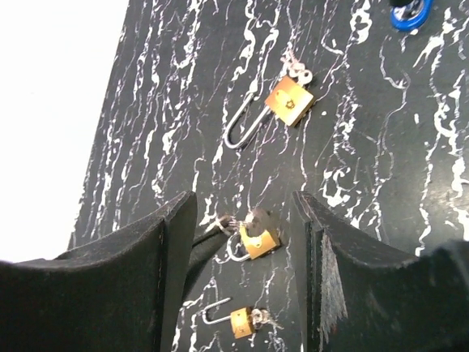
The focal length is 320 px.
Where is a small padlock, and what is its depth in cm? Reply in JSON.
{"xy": [240, 317], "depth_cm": 38.0}
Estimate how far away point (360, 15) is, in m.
0.37
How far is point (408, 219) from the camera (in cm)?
30.3
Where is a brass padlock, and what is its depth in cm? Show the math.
Pixel: (288, 100)
Edge pixels: (278, 115), (301, 86)
Span in the image = sqrt((301 - 278)**2 + (115 - 86)**2) = 37 px
True span ~ 4.4 cm
Distance = focal length * true span / span in the image = 320 * 4.4 / 37 = 38.1 cm
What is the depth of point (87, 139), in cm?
70.8
